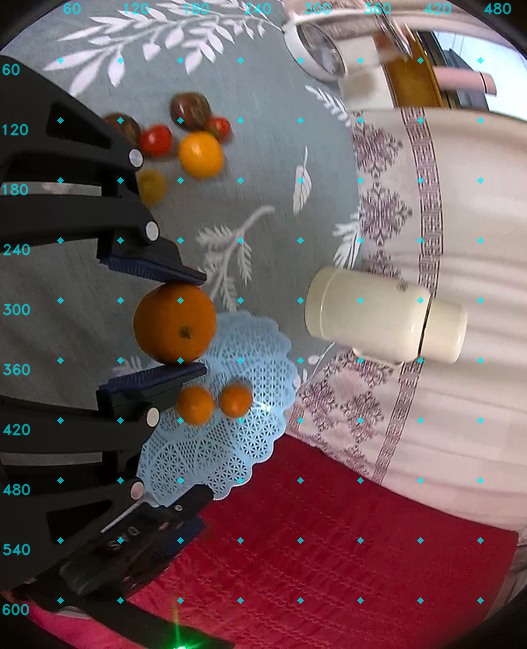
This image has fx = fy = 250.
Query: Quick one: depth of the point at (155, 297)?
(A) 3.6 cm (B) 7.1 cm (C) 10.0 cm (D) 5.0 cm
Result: (C) 10.0 cm
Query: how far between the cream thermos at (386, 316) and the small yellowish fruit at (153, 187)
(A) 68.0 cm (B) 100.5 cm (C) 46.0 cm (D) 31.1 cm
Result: (D) 31.1 cm
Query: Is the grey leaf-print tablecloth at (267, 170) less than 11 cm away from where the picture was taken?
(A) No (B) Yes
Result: (A) No
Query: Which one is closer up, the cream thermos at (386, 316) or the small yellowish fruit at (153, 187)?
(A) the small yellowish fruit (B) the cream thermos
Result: (A) the small yellowish fruit
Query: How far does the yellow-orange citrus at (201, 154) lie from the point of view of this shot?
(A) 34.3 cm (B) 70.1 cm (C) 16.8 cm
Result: (C) 16.8 cm
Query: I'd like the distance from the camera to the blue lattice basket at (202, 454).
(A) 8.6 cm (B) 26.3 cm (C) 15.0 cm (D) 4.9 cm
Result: (B) 26.3 cm
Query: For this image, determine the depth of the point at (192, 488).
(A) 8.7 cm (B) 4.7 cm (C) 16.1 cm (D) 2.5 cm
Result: (C) 16.1 cm
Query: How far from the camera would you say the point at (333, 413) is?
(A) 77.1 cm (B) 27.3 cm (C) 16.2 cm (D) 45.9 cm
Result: (A) 77.1 cm
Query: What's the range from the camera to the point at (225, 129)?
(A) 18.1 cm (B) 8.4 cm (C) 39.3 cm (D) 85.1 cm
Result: (A) 18.1 cm
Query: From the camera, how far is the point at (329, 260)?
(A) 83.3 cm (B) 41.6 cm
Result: (B) 41.6 cm
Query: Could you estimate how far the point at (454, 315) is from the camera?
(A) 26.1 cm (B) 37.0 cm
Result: (A) 26.1 cm
